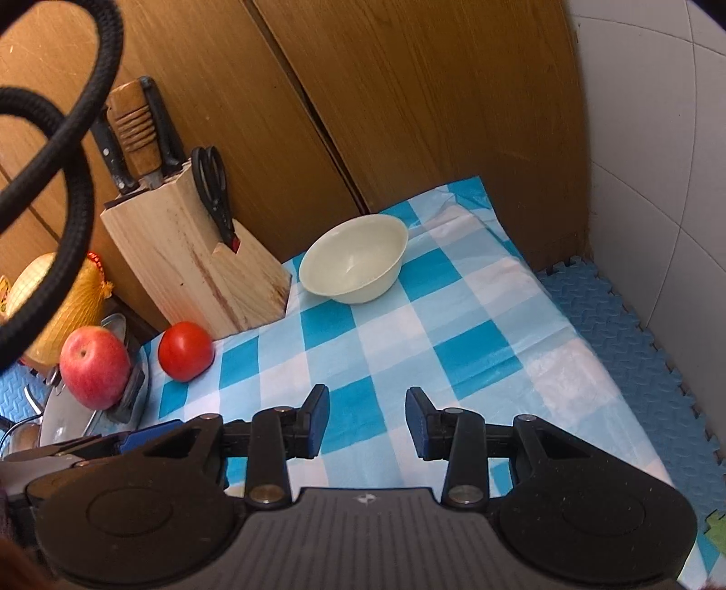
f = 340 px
What's the depth of the surface at x=282, y=206 in this frame? Roughly is fine.
about 15 inches

checking depth order, the surface at x=589, y=288 or the surface at x=404, y=42 nearer the camera?
the surface at x=404, y=42

Compute the norm of the vector from the surface at x=404, y=42 to the surface at x=619, y=266. Roughly is fine.
about 20 inches

For this image, determine the depth of the surface at x=560, y=317. Roughly is fine.
about 9 inches

how much further back is the surface at x=619, y=266 compared to the surface at x=458, y=338
Roughly is fine.
about 8 inches

What's the camera depth reading for the surface at x=456, y=316? Roughly is fine.
about 11 inches

